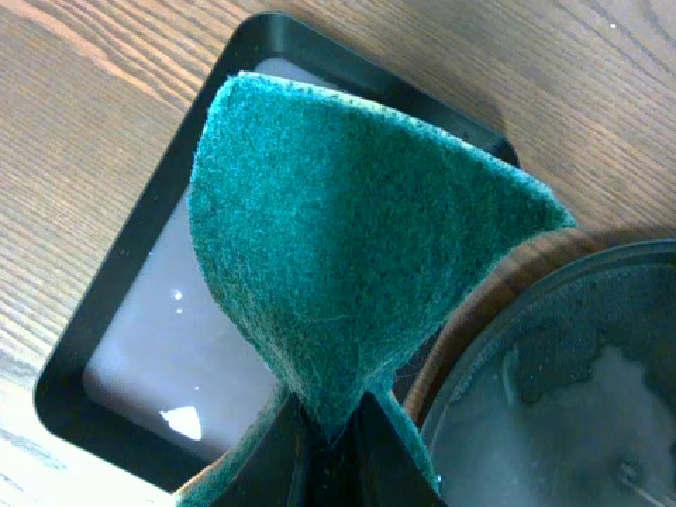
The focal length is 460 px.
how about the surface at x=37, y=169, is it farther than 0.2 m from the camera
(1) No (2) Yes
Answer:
(2) Yes
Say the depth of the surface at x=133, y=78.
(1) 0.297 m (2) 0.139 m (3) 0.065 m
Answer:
(1) 0.297 m
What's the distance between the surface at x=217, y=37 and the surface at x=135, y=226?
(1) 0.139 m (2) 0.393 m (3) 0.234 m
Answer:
(1) 0.139 m
